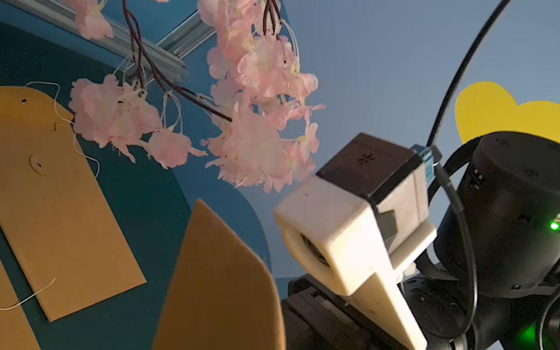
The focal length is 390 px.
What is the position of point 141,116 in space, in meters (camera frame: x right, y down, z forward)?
(-0.110, -0.040, 0.316)

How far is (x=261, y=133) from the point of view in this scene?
0.287m

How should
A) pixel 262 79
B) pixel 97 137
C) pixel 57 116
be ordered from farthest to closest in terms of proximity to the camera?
pixel 57 116 → pixel 262 79 → pixel 97 137

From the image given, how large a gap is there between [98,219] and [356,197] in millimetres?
443

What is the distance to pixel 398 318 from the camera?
0.170 metres

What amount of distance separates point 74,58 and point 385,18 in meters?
0.513

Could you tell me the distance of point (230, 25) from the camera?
35.1 centimetres

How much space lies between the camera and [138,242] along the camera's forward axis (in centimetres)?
55.5

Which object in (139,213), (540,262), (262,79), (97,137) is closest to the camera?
(540,262)

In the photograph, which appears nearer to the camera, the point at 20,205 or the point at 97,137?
the point at 97,137

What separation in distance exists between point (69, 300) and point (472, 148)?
40.5 centimetres

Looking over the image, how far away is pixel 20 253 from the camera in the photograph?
1.234ft

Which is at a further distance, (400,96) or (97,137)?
(400,96)

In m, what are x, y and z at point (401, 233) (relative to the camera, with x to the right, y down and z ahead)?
(0.052, 0.025, 0.164)

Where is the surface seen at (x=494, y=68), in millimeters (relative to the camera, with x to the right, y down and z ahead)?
(355, -156, 686)

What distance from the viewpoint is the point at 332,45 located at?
751mm

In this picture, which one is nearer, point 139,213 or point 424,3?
point 139,213

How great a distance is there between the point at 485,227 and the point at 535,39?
60.1 centimetres

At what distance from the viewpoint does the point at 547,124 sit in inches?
26.22

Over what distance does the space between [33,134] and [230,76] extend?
0.934 ft

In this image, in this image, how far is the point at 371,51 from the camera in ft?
2.411

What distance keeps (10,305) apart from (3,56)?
0.989ft

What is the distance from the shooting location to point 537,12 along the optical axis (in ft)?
2.202
